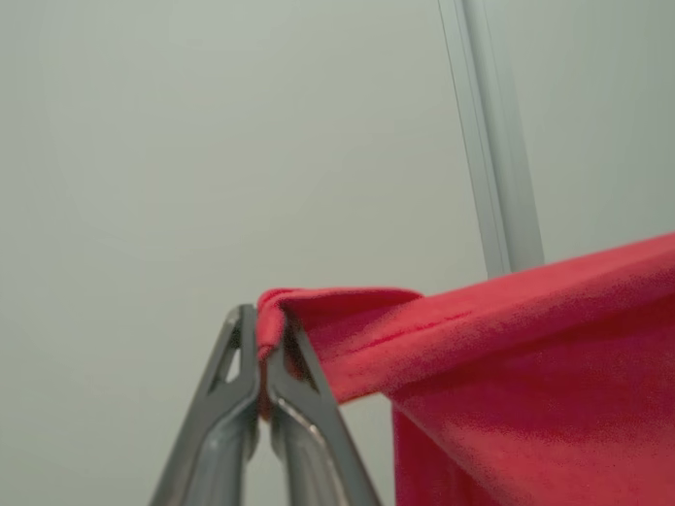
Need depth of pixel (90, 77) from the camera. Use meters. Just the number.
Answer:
0.443
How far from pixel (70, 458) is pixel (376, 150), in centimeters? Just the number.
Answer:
43.4
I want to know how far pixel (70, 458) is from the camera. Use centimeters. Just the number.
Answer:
42.5
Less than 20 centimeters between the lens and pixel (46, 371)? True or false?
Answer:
false
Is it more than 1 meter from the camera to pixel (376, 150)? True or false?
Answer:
false
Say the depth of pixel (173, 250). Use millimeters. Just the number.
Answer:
458
